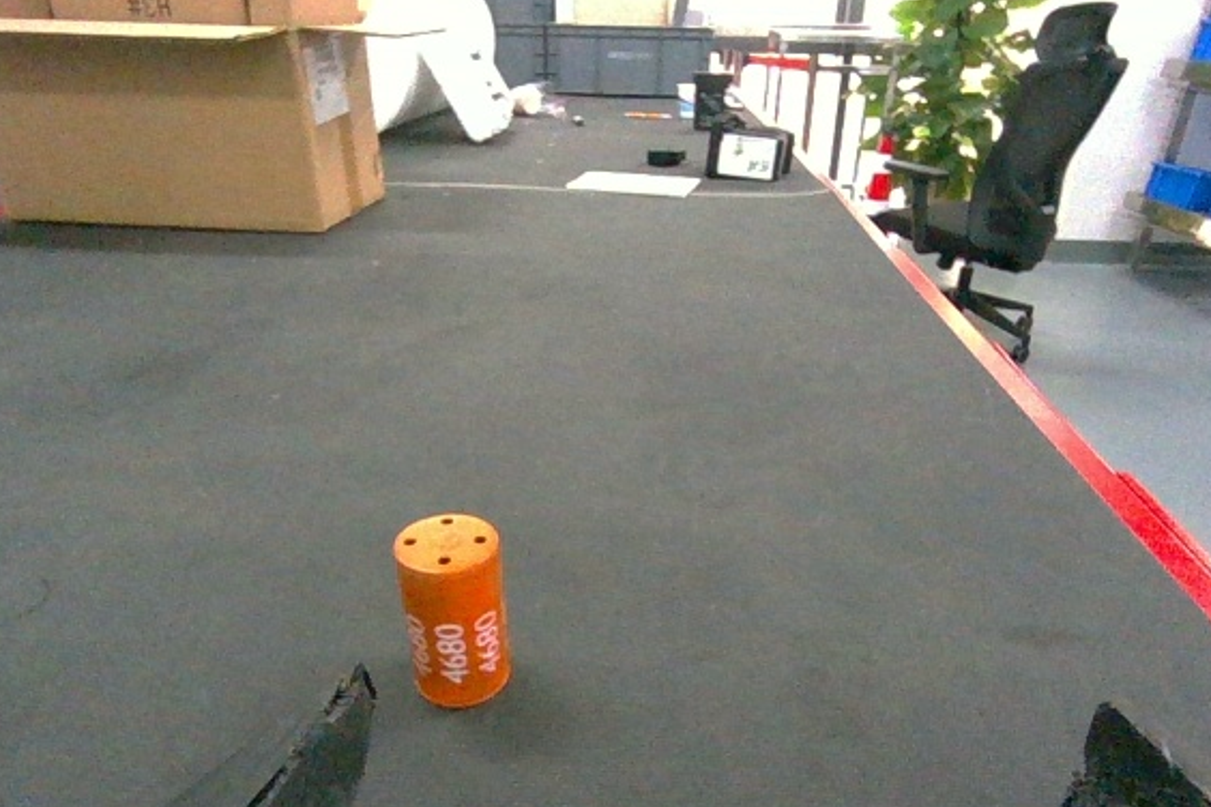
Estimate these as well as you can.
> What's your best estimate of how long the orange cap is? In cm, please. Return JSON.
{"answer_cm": 9.1}
